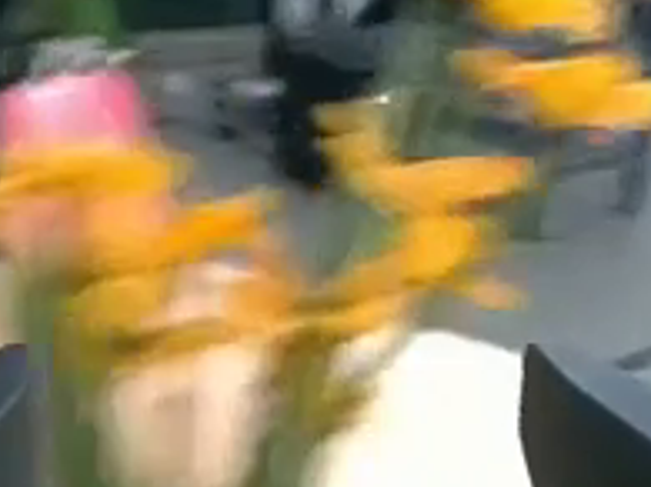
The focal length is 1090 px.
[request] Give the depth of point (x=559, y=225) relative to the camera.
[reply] 3.713 meters
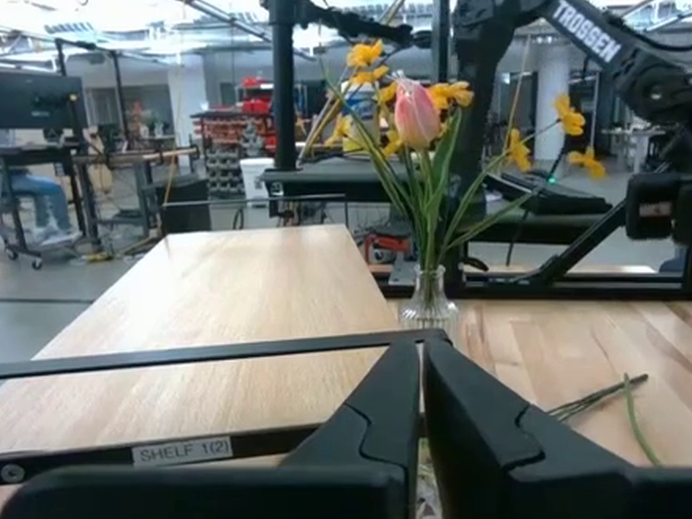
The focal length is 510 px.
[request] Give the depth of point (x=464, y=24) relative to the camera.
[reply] 0.629 meters
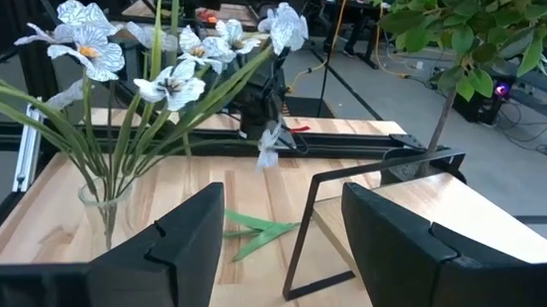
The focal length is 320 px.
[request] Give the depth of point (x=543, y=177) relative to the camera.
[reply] 2.431 meters
